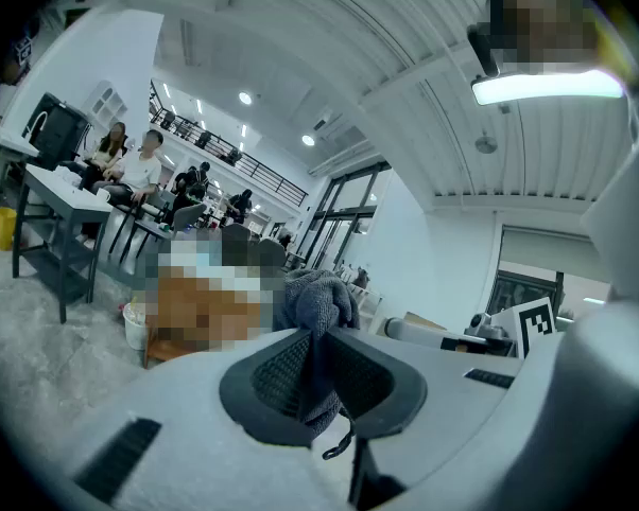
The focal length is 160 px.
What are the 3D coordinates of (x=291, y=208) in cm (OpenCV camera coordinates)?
(-116.9, -196.6, 643.3)

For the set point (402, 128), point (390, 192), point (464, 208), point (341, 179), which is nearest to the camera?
point (402, 128)

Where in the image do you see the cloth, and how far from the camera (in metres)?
(320, 299), 0.105 metres

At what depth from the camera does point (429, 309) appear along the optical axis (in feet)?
6.24

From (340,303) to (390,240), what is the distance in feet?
10.06

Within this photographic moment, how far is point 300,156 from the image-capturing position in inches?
237.48

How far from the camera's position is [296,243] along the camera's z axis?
606.1 cm

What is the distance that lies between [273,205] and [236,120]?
3637 mm

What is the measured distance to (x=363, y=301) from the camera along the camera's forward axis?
2.12m

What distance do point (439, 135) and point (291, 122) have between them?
16.537ft

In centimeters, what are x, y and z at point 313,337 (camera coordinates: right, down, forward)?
(-0.4, 5.4, 10.0)

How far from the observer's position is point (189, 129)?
383.5 centimetres

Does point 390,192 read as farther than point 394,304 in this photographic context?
Yes

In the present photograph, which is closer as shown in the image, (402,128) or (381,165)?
(402,128)

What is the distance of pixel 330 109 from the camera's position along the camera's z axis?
3509 millimetres

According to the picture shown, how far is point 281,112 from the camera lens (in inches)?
159.89

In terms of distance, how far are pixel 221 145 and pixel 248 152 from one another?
108.7cm

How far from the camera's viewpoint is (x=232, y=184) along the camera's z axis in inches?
209.16
